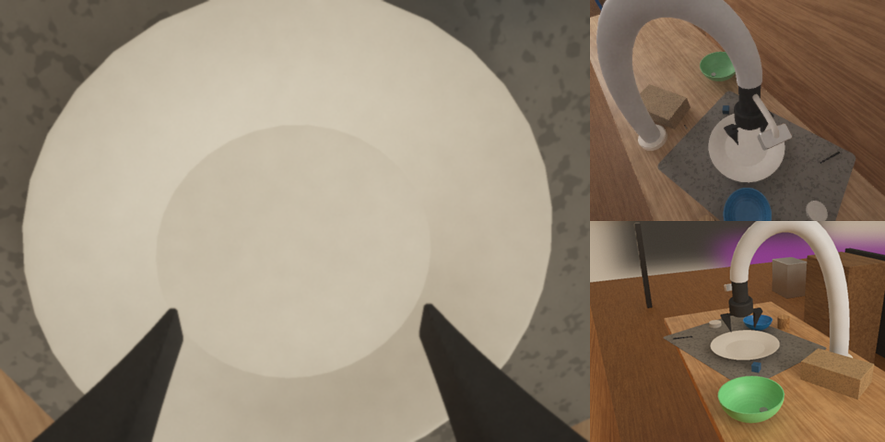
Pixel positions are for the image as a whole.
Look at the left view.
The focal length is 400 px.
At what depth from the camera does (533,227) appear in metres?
0.192

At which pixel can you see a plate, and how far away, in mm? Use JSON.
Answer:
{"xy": [288, 217], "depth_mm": 198}

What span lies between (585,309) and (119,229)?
25.9 cm

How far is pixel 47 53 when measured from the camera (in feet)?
0.561

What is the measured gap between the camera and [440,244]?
0.681 ft

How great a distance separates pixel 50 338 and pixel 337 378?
0.148m

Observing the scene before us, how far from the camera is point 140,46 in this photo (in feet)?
0.502

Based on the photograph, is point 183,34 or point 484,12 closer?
point 183,34

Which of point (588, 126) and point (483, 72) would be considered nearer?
point (483, 72)

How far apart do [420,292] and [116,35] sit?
0.625 feet

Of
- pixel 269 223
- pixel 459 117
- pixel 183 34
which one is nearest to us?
pixel 183 34

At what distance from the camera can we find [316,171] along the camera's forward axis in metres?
0.192

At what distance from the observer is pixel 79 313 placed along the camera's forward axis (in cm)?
19.2

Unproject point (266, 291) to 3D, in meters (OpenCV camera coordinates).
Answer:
(-0.015, 0.037, 0.210)

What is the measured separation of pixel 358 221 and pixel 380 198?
1.5cm

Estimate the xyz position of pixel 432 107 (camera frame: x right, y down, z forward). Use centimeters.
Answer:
(6.0, -5.0, 17.7)

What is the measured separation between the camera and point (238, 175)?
0.190 metres

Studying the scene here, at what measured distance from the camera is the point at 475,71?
0.544 ft
